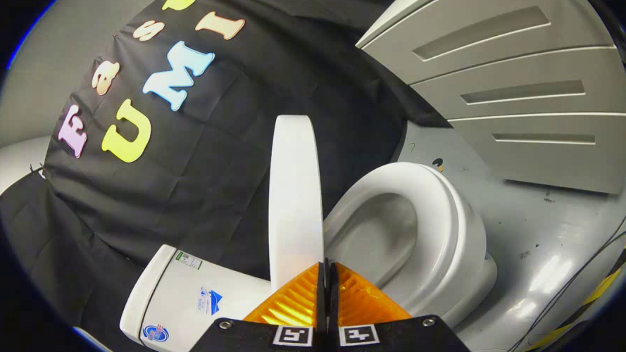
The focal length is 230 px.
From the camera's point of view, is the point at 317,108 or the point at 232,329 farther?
the point at 317,108

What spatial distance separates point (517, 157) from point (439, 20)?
0.343m

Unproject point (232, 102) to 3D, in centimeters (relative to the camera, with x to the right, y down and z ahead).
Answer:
(-39.4, -40.1, 101.6)

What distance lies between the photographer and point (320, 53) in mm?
1048

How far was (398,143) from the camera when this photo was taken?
116.7 cm

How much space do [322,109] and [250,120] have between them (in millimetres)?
352

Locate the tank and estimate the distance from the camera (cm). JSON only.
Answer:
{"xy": [184, 300], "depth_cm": 34.7}

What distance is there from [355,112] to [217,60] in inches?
31.71

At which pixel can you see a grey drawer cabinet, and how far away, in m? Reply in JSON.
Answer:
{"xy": [521, 96], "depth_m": 0.187}

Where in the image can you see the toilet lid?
(295, 201)

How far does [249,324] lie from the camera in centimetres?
6.9

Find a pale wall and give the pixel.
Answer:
[79,39]

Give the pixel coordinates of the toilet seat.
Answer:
(438, 222)

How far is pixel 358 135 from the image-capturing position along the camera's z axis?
111.9 centimetres

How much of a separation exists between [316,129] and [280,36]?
639 mm

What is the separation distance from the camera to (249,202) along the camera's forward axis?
1.042m

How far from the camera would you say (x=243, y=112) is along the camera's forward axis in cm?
102.6

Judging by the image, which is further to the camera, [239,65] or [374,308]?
[239,65]

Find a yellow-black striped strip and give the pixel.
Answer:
(608, 279)

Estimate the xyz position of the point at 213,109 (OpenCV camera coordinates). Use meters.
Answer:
(-0.488, -0.362, 1.006)

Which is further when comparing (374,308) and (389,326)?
(374,308)

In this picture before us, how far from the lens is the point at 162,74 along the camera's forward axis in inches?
37.54

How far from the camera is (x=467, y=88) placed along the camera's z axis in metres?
0.255
